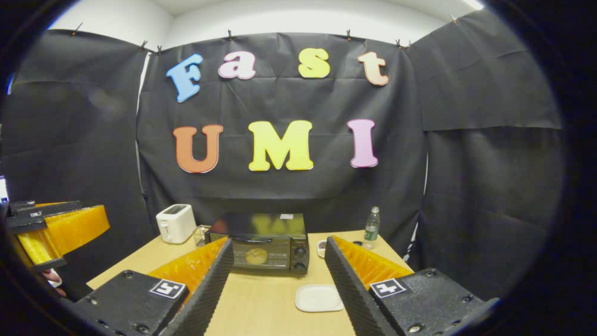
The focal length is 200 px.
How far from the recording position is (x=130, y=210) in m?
0.78

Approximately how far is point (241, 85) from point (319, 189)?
79.8cm

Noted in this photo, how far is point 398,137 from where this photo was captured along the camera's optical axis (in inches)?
41.25

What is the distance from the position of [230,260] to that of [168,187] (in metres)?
1.06

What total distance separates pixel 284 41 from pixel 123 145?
1243mm

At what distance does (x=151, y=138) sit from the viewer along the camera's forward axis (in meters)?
0.86

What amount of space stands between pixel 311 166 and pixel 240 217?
0.51 meters

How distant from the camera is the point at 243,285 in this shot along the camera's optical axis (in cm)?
51.8

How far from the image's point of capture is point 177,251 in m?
0.63

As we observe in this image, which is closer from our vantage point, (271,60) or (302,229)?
(302,229)

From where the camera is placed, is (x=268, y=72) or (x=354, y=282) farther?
(x=268, y=72)

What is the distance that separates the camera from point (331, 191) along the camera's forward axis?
40.90 inches

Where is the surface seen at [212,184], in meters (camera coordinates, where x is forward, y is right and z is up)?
(1.001, -0.487, -0.110)

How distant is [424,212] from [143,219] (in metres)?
1.75

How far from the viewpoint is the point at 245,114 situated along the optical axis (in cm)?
99.6

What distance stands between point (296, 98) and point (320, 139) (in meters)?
0.30

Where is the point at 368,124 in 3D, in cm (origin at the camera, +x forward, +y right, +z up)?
(103.5, 41.0, 28.3)

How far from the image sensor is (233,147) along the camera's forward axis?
99.9 centimetres

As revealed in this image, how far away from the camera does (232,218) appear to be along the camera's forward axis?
68.0 centimetres

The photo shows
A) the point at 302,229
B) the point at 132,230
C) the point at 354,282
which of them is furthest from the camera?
the point at 132,230

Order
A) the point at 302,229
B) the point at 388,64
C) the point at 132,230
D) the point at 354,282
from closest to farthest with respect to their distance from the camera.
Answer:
the point at 354,282, the point at 302,229, the point at 132,230, the point at 388,64

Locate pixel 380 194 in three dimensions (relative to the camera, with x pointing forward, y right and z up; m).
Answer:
(1.057, 0.493, -0.181)

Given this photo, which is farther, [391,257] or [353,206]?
[353,206]
